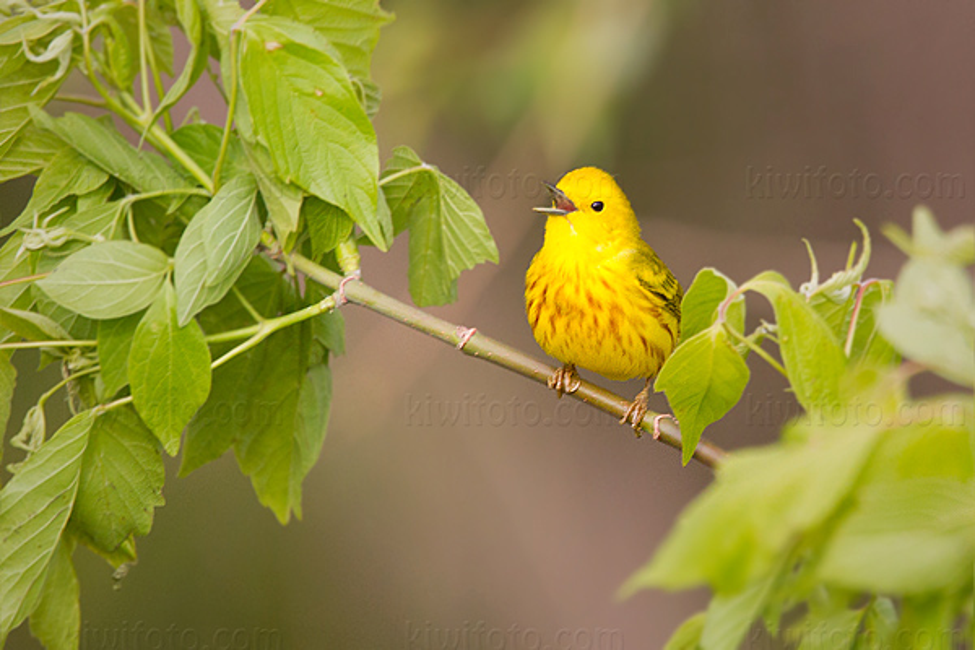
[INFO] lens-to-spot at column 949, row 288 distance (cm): 42
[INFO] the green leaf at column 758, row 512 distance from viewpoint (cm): 41
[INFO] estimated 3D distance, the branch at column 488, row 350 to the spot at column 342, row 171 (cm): 9
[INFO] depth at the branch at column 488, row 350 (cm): 60
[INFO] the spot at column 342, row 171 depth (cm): 60
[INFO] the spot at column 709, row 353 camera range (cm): 51
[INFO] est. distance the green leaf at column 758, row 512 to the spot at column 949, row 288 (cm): 9
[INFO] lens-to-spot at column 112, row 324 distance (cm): 60
